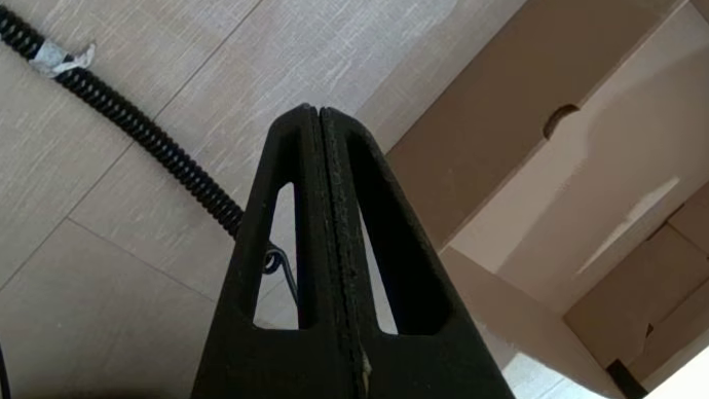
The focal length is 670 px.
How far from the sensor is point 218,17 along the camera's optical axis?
48.5 cm

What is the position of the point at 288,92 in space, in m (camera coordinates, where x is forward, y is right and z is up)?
(0.536, -0.056, 0.087)

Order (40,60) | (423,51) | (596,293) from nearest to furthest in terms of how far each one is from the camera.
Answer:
(40,60), (423,51), (596,293)

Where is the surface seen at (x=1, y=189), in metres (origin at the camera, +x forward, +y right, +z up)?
(0.505, -0.284, 0.007)

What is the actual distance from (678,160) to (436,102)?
0.929ft

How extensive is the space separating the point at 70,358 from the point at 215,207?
0.242 meters

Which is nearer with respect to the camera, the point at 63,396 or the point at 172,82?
the point at 172,82

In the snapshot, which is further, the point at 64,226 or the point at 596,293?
the point at 596,293

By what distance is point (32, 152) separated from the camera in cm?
49.7

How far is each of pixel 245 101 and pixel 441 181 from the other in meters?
0.166

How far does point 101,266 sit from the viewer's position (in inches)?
22.58

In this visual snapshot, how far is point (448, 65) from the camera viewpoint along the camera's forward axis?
0.570m

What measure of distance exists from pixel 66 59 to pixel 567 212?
1.628 feet

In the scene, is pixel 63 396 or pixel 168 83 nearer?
pixel 168 83

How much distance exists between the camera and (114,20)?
0.462m

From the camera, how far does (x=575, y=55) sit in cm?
49.2

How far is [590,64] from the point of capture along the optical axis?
479mm

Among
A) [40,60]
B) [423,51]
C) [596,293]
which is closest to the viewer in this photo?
[40,60]

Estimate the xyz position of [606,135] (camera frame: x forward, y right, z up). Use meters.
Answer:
(0.663, 0.230, 0.061)

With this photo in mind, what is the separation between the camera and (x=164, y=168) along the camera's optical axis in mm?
514

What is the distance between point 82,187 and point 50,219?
0.135 ft

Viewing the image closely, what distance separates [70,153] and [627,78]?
1.579 ft

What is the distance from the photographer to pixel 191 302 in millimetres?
627
